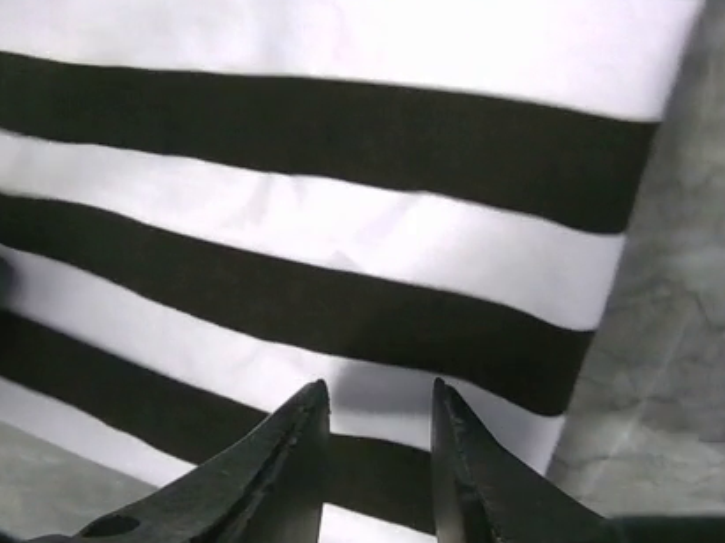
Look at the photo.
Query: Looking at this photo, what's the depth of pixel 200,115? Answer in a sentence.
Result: Pixel 200,115 lies at roughly 6.0 in from the camera.
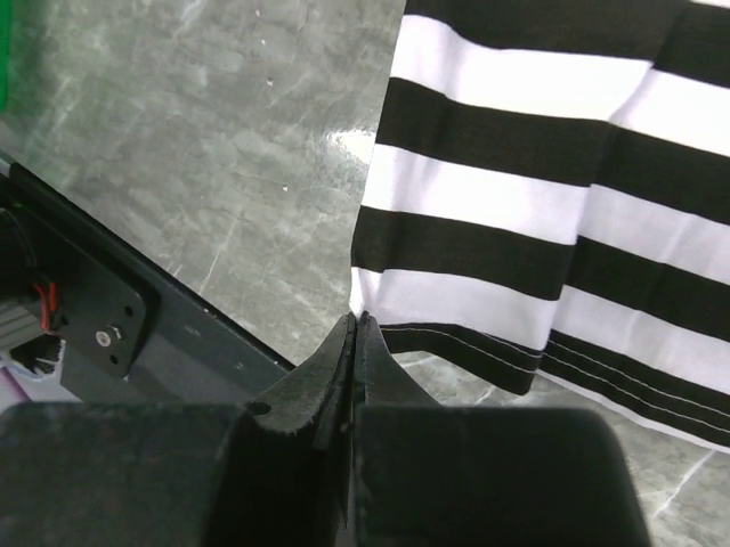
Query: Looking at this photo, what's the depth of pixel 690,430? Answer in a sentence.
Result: Pixel 690,430 lies at roughly 6.7 in from the camera.
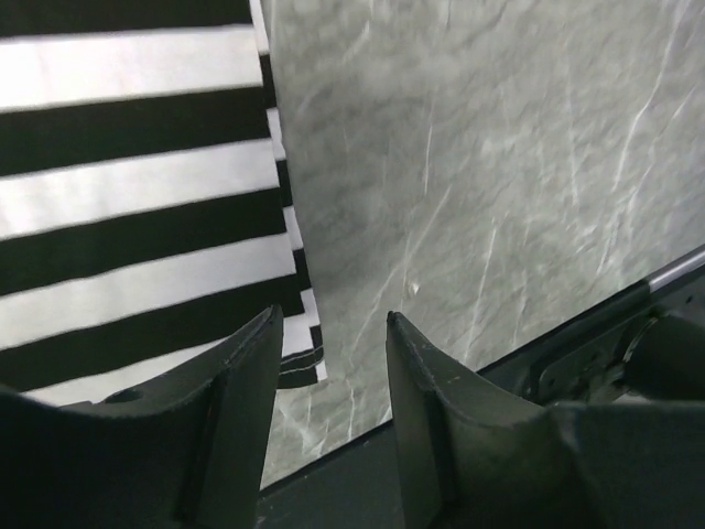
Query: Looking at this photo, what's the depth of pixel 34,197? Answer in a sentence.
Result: Pixel 34,197 lies at roughly 5.5 in from the camera.
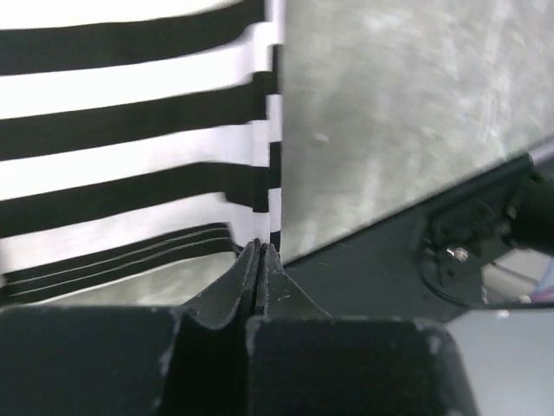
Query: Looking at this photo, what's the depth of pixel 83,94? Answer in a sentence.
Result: Pixel 83,94 lies at roughly 6.6 in from the camera.
